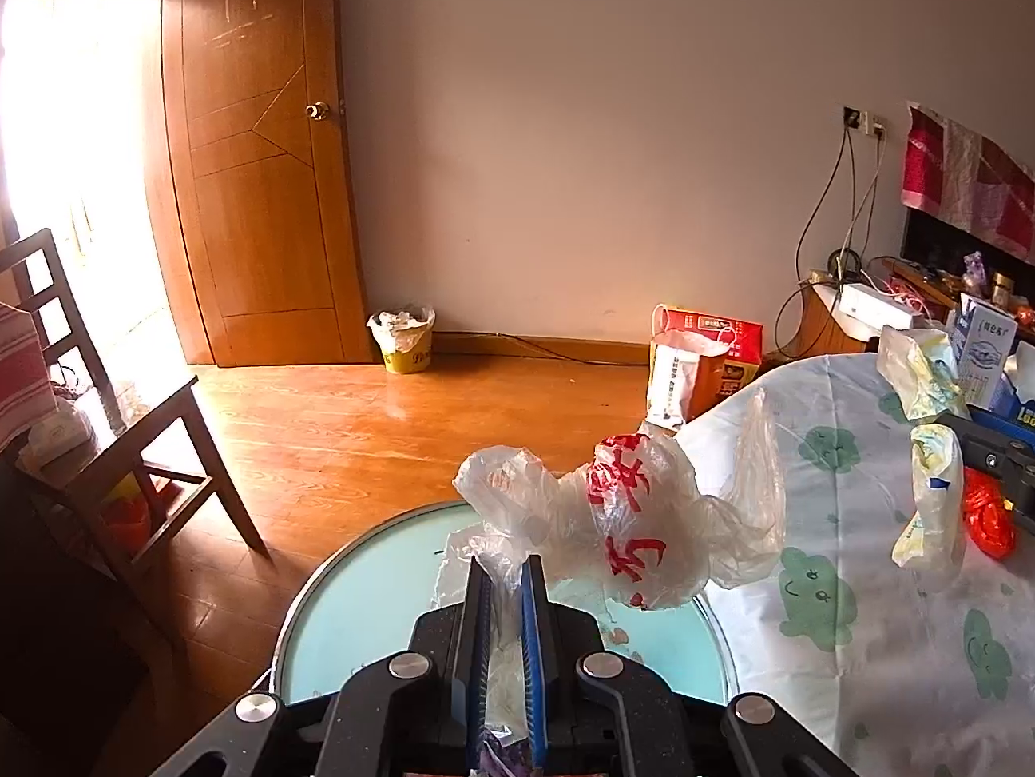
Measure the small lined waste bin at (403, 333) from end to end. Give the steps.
Physical size ≈ 18.9 cm
Edges: (379, 345), (432, 335)
Size in pixels = √((432 - 379)² + (345 - 335)²) = 54 px
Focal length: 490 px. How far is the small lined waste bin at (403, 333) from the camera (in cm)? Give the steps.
Distance = focal length · physical size / size in pixels = 490 · 18.9 / 54 = 171.5 cm
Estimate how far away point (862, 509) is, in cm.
24.9
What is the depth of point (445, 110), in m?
1.322
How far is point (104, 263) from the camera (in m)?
2.227
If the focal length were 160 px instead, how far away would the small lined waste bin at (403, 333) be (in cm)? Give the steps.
Distance = focal length · physical size / size in pixels = 160 · 18.9 / 54 = 56.0 cm
